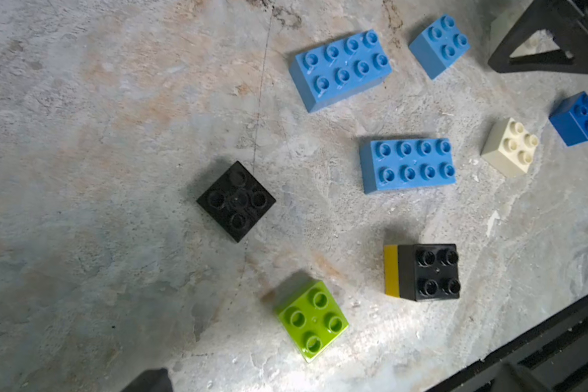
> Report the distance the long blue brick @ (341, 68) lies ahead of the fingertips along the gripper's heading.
Around 17.0 centimetres forward.
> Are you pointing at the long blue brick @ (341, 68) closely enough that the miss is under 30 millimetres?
No.
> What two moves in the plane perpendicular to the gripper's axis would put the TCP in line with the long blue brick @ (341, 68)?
It's 0.6 centimetres right and 5.5 centimetres up in the gripper's frame.
